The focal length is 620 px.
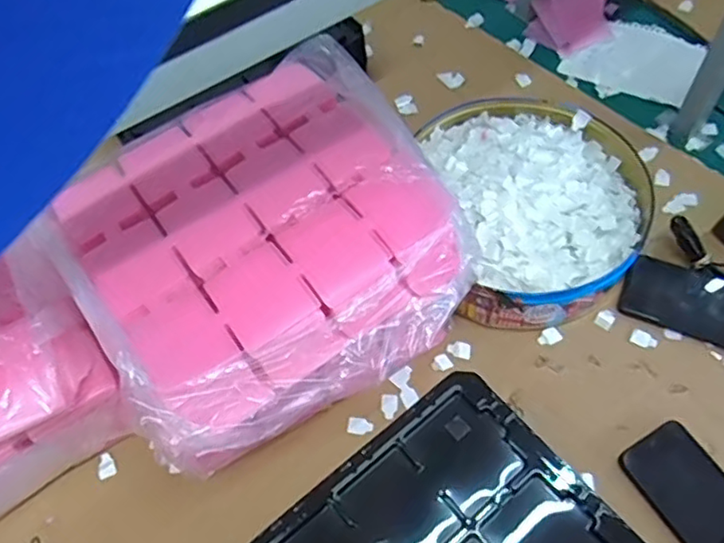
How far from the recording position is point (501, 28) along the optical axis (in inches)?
39.42

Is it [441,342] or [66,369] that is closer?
[66,369]

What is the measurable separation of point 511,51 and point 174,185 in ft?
1.946

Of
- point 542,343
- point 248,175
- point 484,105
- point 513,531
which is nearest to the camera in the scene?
point 513,531

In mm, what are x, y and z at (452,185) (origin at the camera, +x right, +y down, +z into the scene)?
(113, -107, 774)

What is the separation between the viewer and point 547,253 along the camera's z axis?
28.47 inches

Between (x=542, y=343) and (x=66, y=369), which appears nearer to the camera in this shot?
(x=66, y=369)

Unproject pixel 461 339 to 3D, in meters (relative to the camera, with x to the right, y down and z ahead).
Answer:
(0.117, 0.080, 0.728)

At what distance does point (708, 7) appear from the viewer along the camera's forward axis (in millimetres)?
968

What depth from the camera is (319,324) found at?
0.564m

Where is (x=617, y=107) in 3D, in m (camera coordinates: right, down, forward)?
(0.369, -0.238, 0.894)

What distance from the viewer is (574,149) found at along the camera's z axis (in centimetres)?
78.4

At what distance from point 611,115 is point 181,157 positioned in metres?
0.601

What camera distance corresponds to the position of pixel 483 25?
1003 millimetres

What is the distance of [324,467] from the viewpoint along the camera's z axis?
2.178ft

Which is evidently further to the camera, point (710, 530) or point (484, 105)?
point (484, 105)

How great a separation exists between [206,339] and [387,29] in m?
0.639

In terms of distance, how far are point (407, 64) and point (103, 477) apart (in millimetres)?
711

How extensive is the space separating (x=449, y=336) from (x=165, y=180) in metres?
0.364

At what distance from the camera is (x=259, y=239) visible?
0.598 meters

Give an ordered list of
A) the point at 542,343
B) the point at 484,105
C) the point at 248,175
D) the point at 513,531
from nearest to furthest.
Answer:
the point at 513,531
the point at 248,175
the point at 542,343
the point at 484,105

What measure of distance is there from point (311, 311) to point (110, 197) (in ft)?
0.839

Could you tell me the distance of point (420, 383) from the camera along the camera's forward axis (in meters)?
0.708
